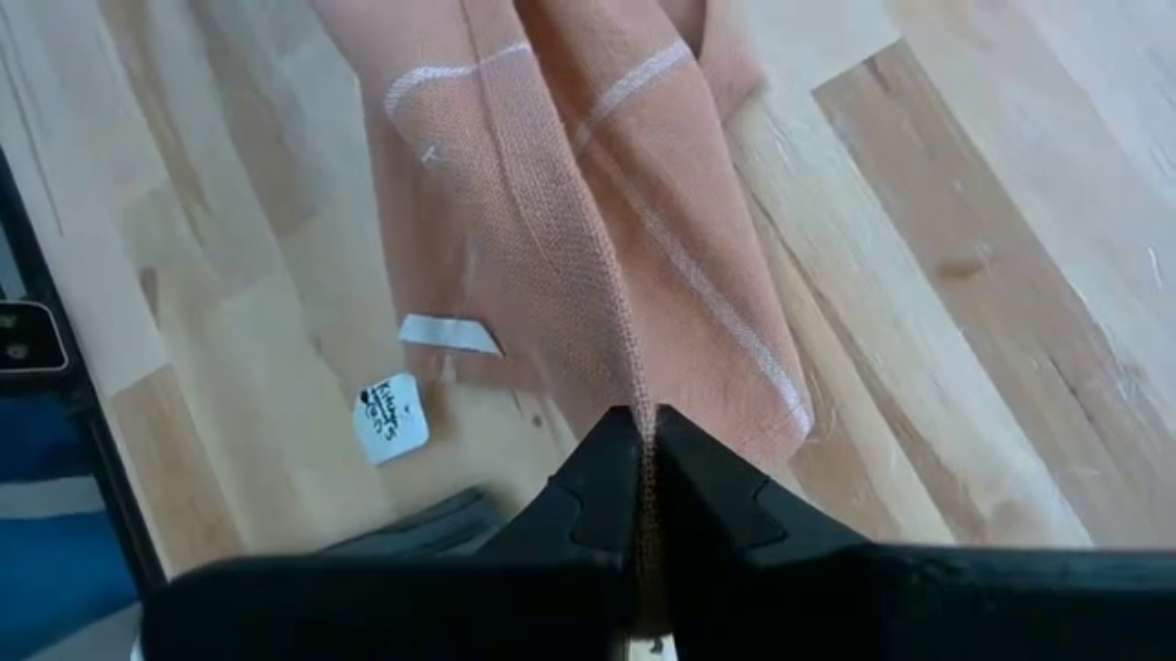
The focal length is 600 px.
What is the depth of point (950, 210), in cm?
24.5
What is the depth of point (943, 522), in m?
0.239
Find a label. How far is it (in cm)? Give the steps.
Position in the image: (390, 421)
Endpoints: (377, 385), (404, 453)
Size in the image = √((404 - 377)² + (453 - 385)²) = 73 px
Physical size ≈ 3.7 cm
Distance from the camera = focal length × physical size / size in the image = 600 × 3.7 / 73 = 30.4 cm
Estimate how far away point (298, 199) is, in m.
0.313
